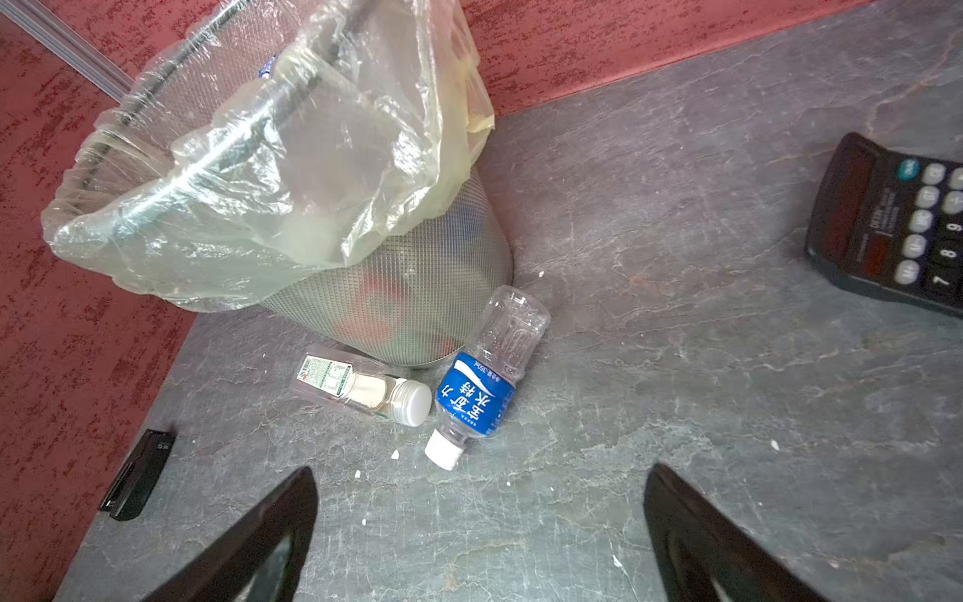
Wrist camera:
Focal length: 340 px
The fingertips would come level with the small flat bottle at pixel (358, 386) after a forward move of 20.7 centimetres.
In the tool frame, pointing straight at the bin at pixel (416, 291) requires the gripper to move down.
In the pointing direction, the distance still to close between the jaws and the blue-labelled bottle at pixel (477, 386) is 16.2 centimetres.
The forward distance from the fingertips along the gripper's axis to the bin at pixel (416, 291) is 18.7 centimetres.
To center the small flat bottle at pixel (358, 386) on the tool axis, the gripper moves 11.6 centimetres left and 14.7 centimetres down.
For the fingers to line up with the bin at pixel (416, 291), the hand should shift 4.6 centimetres left.
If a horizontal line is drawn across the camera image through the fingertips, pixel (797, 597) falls below it.
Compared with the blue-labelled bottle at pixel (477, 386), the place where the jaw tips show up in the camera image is lower.
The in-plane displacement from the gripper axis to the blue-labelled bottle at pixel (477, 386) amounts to 0.4 centimetres right and 10.8 centimetres down.
